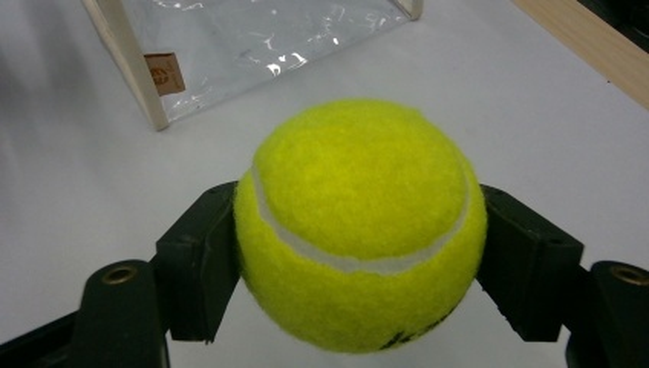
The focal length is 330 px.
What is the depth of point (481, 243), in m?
0.077
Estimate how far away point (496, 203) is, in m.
0.086
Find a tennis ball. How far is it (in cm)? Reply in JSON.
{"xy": [362, 218], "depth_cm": 6.8}
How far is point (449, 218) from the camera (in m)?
0.071
